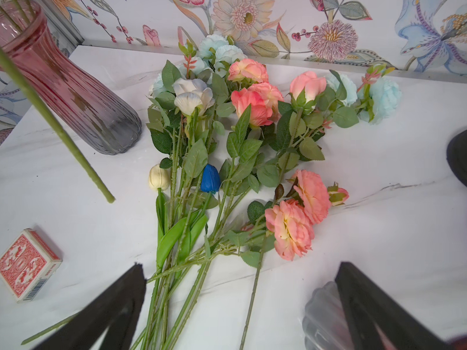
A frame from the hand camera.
### What is the two-direction offset between the gripper axis and the vase at (105, 122)?
1) right 9.3 inches; up 0.1 inches
2) left 9.3 inches; up 0.1 inches
2) left 9.3 inches; up 0.1 inches

### Determine how far the end effector tips are from the blue bud at (210, 180).
1) 19.6 inches
2) 9.0 inches
2) 9.0 inches

### would 6.2 inches of forward travel leave the gripper short of the vase at (105, 122)
1) Yes
2) No
1) Yes

